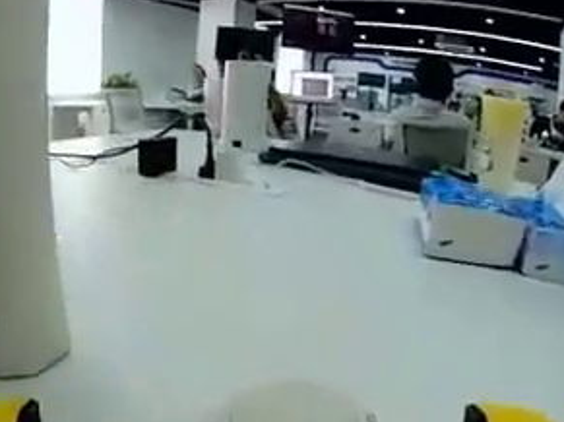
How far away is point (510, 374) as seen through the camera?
8.11 inches

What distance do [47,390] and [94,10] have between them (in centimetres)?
603.9

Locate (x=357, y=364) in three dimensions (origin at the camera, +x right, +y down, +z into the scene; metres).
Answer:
(0.044, 0.087, 0.219)

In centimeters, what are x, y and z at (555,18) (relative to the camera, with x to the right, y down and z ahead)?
(391.7, -272.6, 435.8)

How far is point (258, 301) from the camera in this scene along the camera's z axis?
0.283 meters

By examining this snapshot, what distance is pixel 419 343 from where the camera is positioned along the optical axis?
0.792ft

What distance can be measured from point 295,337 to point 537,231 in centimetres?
26.4

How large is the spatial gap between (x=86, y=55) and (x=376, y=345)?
230.23 inches

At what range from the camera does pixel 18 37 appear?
13.5 cm

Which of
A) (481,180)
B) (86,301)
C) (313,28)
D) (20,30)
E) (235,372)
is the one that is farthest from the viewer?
(313,28)

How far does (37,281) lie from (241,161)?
0.645 metres

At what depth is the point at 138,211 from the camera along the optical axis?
454 millimetres

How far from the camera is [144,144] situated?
60.6cm

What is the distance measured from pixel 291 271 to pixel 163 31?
646.1cm

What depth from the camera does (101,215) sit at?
43.1 centimetres

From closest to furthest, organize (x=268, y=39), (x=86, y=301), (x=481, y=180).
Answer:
1. (x=86, y=301)
2. (x=481, y=180)
3. (x=268, y=39)

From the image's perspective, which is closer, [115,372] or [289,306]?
[115,372]

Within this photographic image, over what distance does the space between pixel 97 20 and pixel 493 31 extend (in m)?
5.815

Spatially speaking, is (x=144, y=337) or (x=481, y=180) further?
(x=481, y=180)

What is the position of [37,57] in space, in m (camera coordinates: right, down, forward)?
(-0.107, -0.070, 0.150)

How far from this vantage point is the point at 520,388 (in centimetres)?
19.3

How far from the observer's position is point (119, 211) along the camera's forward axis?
44.8cm

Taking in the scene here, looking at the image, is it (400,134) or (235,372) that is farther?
(400,134)
